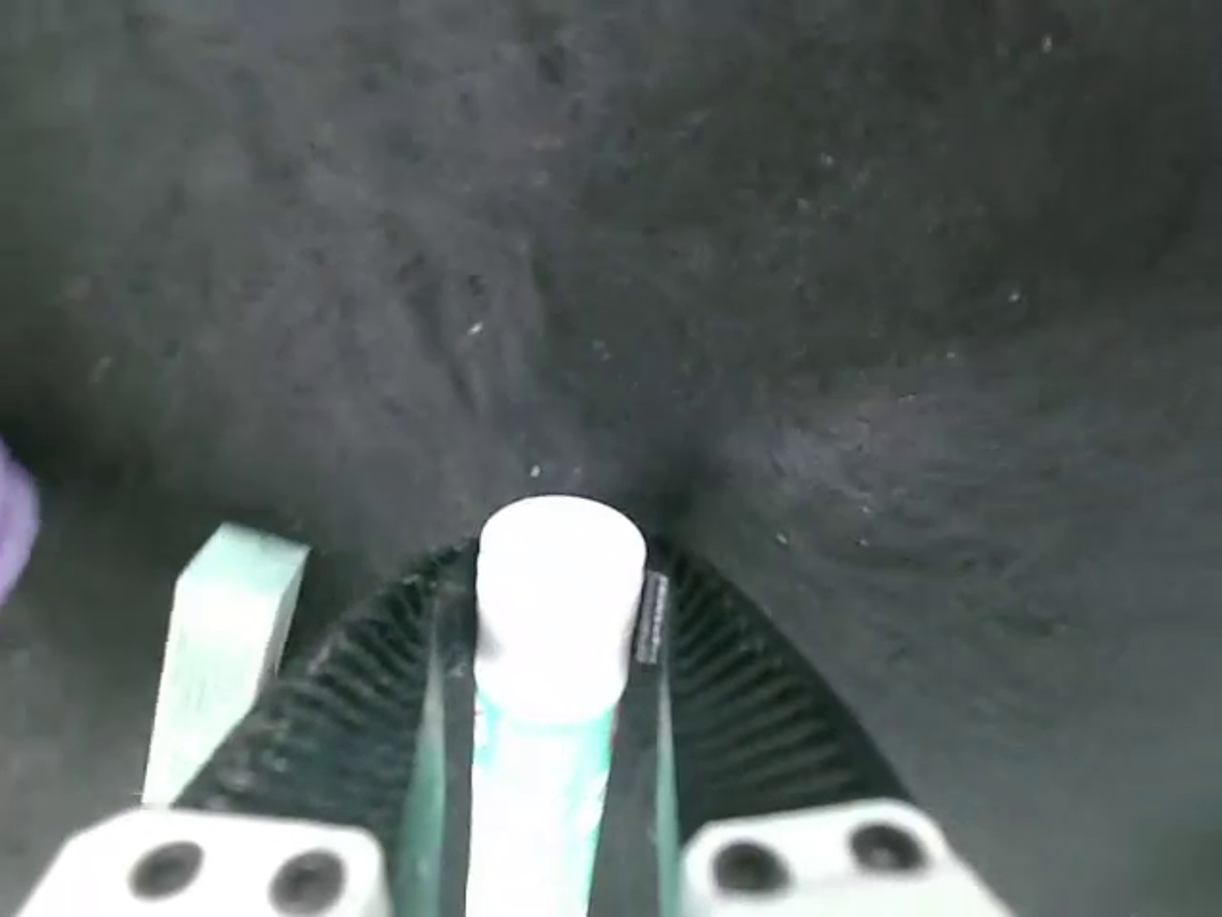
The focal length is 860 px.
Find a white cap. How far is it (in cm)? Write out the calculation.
Pixel: (537, 587)
Edge pixels: (479, 600), (634, 617)
Span in pixels = √((634 − 479)² + (617 − 600)²) = 156 px
Physical span ≈ 2.1 cm
Distance from the camera = focal length × physical span / span in pixels = 860 × 2.1 / 156 = 11.6 cm
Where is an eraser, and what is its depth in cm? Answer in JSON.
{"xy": [235, 593], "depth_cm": 14.6}
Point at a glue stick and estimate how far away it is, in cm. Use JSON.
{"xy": [524, 755], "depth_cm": 12.4}
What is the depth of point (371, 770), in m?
0.09
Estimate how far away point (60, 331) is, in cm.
13.5
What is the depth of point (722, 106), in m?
0.12
